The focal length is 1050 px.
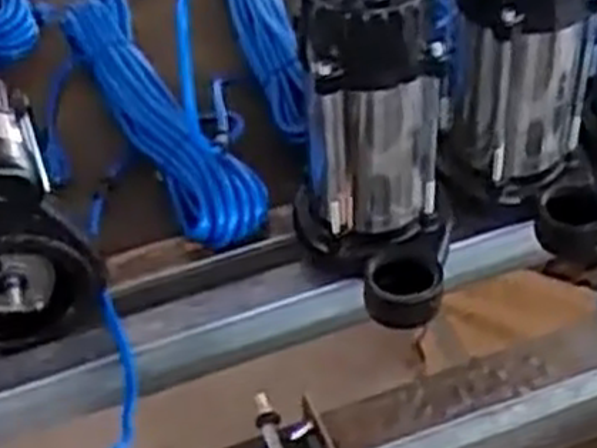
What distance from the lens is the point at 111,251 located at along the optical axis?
847 mm

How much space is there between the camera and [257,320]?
2.620 ft

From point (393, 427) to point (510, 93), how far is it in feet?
0.874

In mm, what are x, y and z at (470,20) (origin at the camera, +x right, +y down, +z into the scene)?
(122, -144, 747)

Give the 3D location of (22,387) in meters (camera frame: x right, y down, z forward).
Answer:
(-0.200, 0.118, 0.752)

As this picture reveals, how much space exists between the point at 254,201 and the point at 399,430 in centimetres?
22.4

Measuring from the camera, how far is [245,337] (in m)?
0.804

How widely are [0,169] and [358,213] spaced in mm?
269

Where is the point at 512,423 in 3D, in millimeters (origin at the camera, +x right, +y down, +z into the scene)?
(152, 141, 743)

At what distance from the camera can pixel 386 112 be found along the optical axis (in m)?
0.706

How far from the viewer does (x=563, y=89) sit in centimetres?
80.8

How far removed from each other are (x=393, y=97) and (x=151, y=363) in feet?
0.883

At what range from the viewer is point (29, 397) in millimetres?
756

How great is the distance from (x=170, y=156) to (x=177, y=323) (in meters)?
0.154

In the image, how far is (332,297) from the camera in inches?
31.91

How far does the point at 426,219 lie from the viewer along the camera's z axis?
802mm

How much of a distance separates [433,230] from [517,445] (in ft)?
0.562

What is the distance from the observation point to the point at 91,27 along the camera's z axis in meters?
1.011
